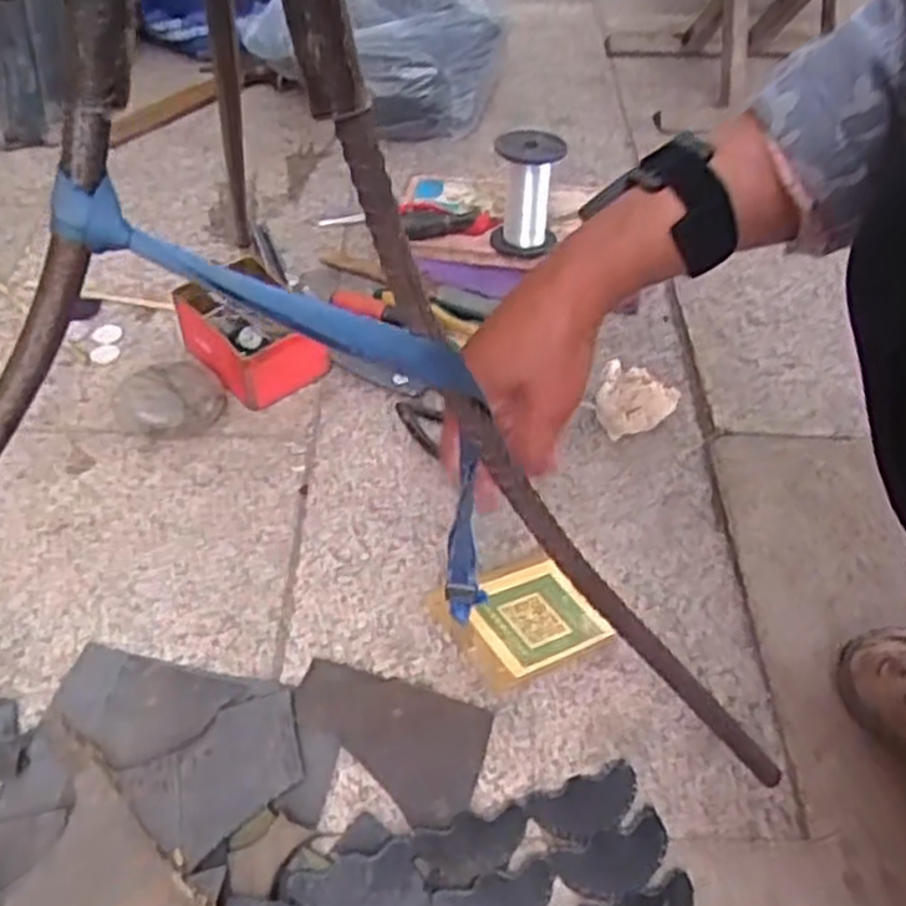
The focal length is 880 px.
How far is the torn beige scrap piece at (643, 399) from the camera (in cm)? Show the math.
Edge pixels: (600, 385), (675, 411)
Actual span ≈ 6.0 cm
Apparent span = √((675 − 600)² + (411 − 385)²) = 79 px
Distance from the camera = focal length × actual span / apparent span = 880 × 6.0 / 79 = 66.8 cm
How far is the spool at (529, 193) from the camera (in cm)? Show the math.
Edge pixels: (529, 129), (526, 259)
Actual span ≈ 10.6 cm
Apparent span = √((529 − 526)² + (259 − 129)²) = 130 px
Distance from the camera = focal length × actual span / apparent span = 880 × 10.6 / 130 = 71.8 cm
